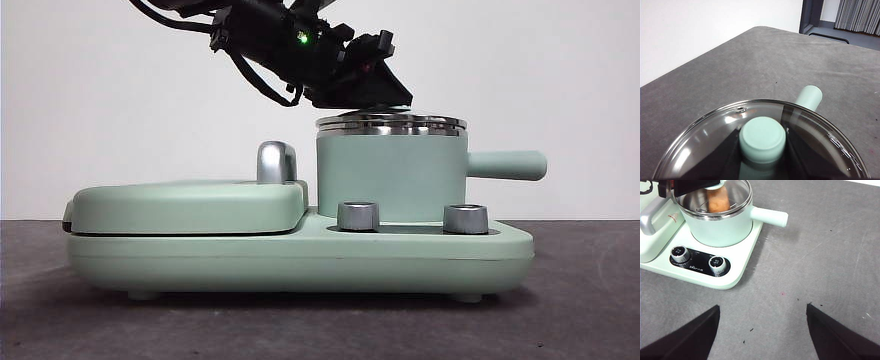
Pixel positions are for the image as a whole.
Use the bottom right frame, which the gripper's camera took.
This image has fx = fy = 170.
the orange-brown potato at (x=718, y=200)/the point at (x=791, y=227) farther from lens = The point at (x=791, y=227).
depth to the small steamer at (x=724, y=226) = 34.1 cm.
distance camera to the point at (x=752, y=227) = 42.3 cm.
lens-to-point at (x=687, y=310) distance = 36.5 cm.
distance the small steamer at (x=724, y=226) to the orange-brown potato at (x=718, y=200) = 5.9 cm.
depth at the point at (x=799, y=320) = 36.5 cm.
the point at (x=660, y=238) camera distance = 36.7 cm.
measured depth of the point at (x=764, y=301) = 38.5 cm.
